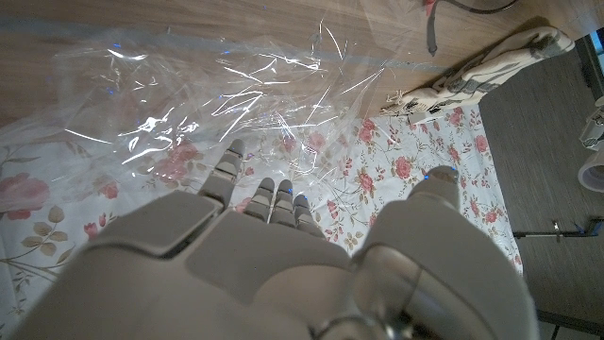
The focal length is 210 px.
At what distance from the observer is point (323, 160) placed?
63.7 cm

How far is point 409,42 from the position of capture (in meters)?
0.370

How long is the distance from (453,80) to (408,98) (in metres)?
0.120

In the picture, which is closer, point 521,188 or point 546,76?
point 546,76

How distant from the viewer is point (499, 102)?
4.819 ft

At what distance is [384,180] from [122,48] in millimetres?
709

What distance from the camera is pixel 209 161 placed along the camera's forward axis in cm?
48.9

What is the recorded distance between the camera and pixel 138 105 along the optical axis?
0.959 ft

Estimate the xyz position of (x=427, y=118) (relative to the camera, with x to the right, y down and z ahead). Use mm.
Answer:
(477, -214, 825)

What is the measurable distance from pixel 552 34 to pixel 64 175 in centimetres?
100.0

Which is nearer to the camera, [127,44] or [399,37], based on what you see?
[127,44]

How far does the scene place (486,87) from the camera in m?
0.700

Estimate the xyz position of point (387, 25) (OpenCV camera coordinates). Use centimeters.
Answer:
(12.1, -20.7, 31.1)

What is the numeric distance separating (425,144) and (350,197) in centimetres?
46.1

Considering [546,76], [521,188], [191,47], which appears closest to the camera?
[191,47]

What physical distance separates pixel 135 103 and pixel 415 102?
0.712 meters

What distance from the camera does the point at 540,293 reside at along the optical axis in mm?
1614

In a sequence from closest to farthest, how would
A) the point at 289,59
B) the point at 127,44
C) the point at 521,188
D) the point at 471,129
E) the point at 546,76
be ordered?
1. the point at 127,44
2. the point at 289,59
3. the point at 471,129
4. the point at 546,76
5. the point at 521,188

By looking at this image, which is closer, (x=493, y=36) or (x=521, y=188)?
(x=493, y=36)

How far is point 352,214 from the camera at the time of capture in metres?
0.655

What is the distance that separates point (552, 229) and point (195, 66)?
2.242 metres

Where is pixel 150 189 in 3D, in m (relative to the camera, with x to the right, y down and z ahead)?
(-0.318, 0.022, 0.431)

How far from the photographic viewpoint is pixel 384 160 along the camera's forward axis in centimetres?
75.2
